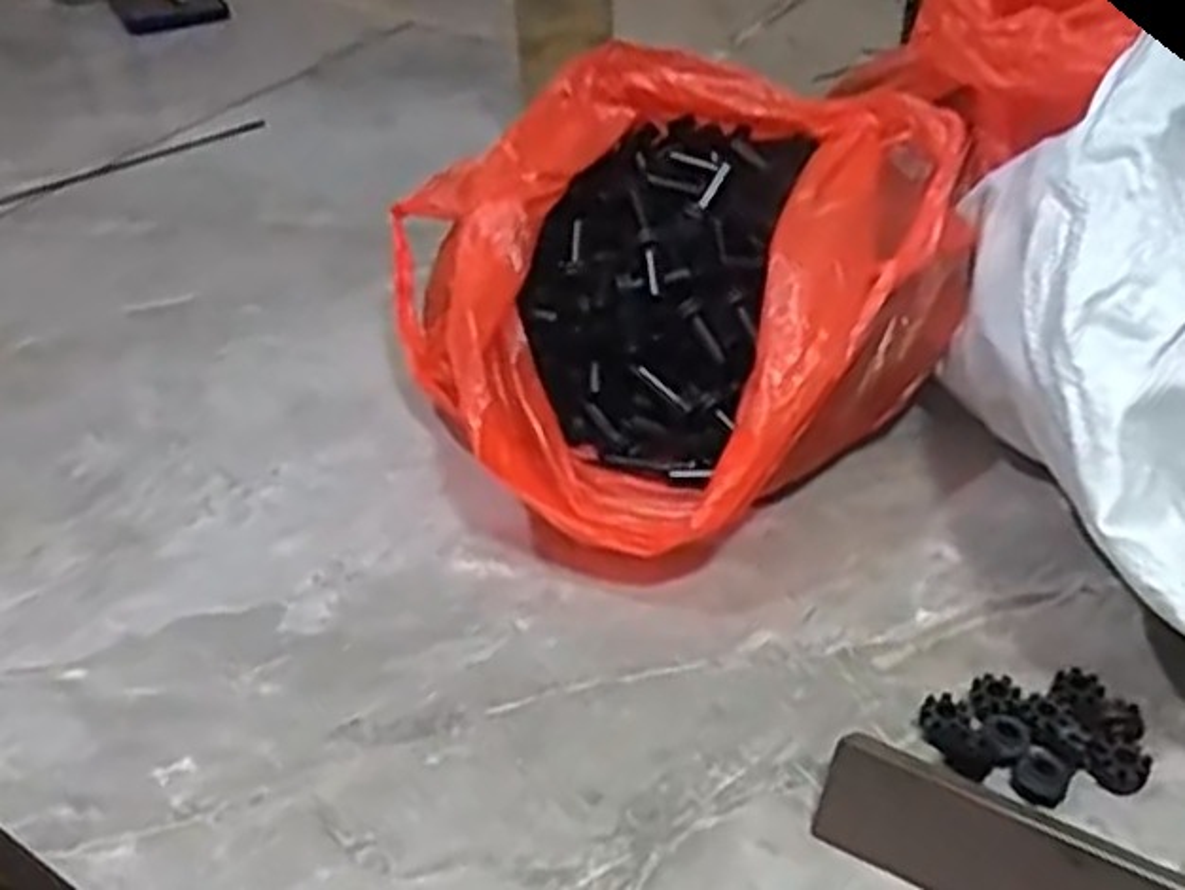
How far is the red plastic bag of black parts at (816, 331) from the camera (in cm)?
60.7
